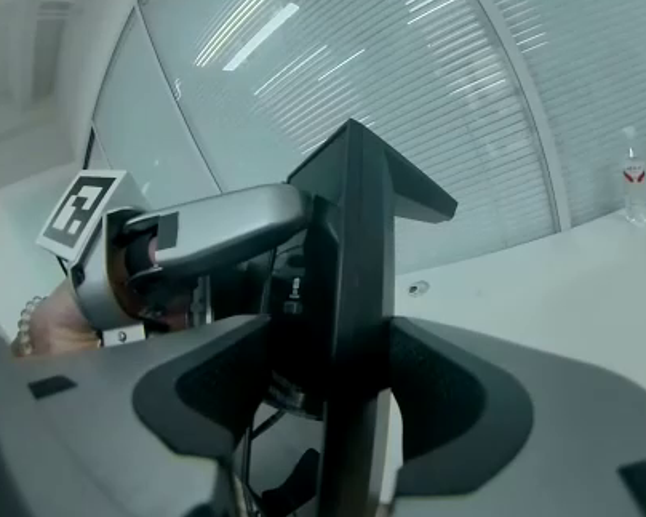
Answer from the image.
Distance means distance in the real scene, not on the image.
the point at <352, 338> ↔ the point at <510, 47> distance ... 66.5 centimeters
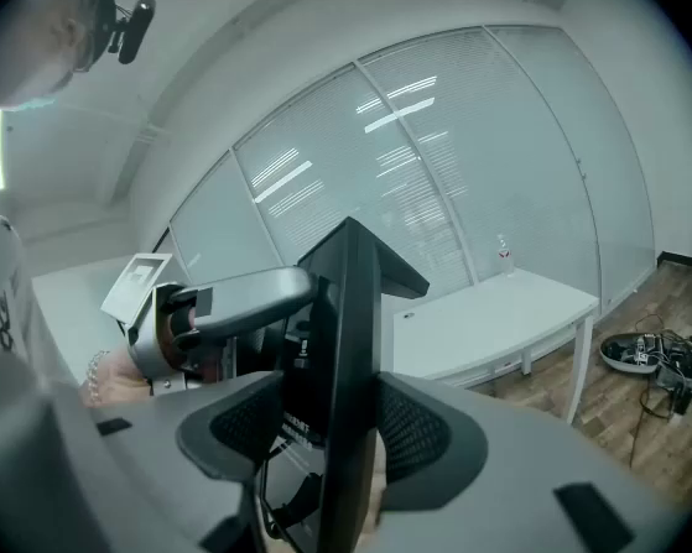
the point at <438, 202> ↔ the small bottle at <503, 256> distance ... 47.1 centimeters
